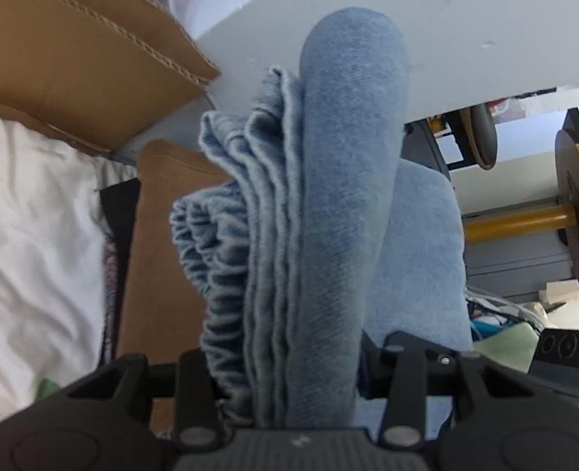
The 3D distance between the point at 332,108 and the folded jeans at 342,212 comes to 3 centimeters.
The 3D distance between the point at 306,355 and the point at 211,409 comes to 3 centimeters.
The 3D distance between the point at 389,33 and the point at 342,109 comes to 3 centimeters.
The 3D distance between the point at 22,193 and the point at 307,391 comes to 30 centimeters.
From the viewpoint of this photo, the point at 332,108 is 8 centimeters away.
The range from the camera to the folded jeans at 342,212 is 8 centimeters.
